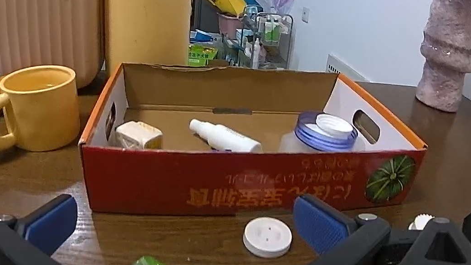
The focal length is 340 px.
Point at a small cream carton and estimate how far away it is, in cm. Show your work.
Position in the image: (138, 135)
Endpoints: (116, 134), (162, 137)
Span in pixels = sqrt((162 - 116)**2 + (137 - 134)**2) = 46 px
Actual span ~ 4.7 cm
Distance = focal length * actual span / span in pixels = 340 * 4.7 / 46 = 34.7 cm
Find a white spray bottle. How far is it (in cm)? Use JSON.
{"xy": [224, 135], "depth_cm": 37.8}
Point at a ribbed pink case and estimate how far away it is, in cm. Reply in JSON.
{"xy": [15, 14], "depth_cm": 46.0}
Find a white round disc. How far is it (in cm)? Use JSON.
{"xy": [268, 238], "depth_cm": 26.1}
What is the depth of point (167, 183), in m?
0.275
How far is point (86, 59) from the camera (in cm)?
50.5
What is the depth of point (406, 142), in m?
0.309
